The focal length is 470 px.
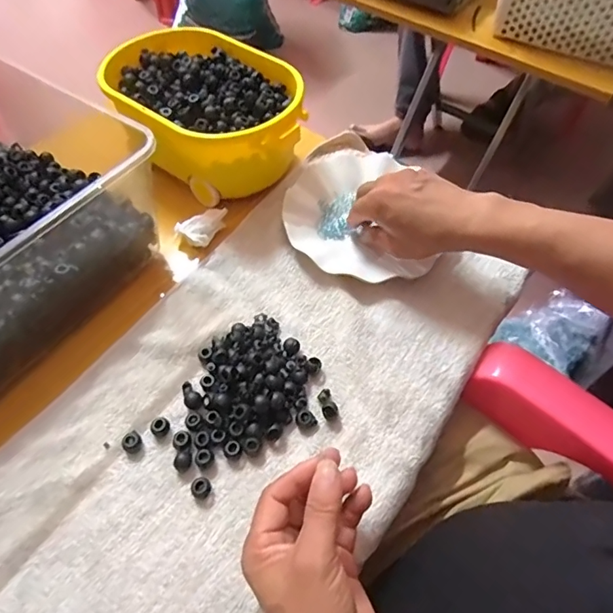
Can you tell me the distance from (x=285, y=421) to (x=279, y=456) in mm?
29

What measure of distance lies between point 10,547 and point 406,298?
1.314ft

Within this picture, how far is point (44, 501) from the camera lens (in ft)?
1.217

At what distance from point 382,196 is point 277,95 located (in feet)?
0.661

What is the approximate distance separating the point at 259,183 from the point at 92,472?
1.090ft

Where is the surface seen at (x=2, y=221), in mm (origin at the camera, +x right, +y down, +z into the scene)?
(-317, -88, 491)

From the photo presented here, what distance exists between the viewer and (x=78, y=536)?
358mm

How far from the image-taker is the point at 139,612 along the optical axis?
12.99 inches

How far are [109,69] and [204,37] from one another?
4.75 inches

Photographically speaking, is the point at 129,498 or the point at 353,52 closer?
the point at 129,498

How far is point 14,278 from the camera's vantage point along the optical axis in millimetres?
410

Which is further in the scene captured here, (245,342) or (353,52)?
(353,52)

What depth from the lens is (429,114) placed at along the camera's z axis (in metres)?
1.400

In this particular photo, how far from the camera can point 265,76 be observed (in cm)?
55.6

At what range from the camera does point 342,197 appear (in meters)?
0.547

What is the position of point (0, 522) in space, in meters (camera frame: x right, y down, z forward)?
(-0.234, 0.166, 0.362)

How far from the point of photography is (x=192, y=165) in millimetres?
509

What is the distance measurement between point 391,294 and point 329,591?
0.289 meters

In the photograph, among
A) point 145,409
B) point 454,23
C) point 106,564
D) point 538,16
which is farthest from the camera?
point 454,23

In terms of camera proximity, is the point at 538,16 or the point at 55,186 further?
the point at 538,16

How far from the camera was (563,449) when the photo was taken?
1.427ft

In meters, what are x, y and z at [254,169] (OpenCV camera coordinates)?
(-0.056, -0.148, 0.510)

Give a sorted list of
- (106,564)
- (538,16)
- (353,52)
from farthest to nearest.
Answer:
(353,52) > (538,16) > (106,564)
